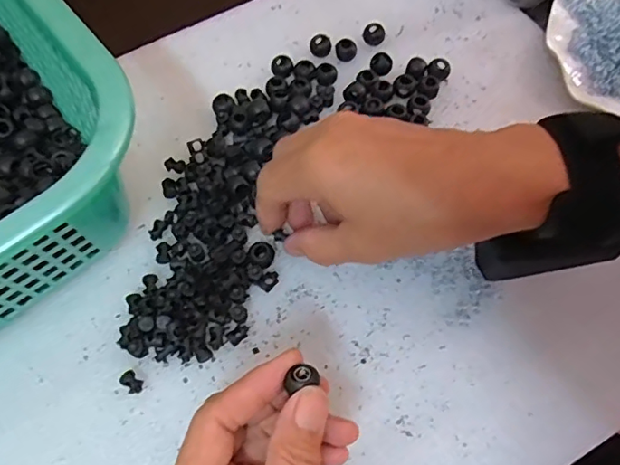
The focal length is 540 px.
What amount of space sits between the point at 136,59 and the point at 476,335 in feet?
0.99

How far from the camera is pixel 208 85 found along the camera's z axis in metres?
0.39

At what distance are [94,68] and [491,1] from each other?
30.7 cm

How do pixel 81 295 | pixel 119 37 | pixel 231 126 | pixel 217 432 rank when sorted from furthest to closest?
pixel 119 37 → pixel 231 126 → pixel 81 295 → pixel 217 432

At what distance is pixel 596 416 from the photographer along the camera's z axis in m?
0.28

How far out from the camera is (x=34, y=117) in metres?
0.35

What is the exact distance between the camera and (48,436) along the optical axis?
284mm

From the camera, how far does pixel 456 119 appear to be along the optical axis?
36.5 centimetres

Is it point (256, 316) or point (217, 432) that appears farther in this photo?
point (256, 316)

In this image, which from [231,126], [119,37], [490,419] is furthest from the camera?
[119,37]

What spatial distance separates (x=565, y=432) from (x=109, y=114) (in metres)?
0.27

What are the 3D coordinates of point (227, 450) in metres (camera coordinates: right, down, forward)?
(-0.033, 0.089, 0.219)

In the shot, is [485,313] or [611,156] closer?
[611,156]

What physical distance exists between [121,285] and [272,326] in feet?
0.31

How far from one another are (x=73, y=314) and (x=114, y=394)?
55 mm

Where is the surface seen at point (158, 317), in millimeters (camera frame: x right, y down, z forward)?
(-84, 47, 298)

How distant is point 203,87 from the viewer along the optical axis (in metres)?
0.39

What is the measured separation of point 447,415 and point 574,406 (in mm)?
67

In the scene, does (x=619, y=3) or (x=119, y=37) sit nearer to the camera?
(x=619, y=3)

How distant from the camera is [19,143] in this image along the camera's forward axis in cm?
33.1

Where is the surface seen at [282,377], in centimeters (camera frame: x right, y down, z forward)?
(-1.2, 6.3, 23.3)

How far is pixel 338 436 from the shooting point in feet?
0.80

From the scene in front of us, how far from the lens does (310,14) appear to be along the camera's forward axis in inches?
16.42
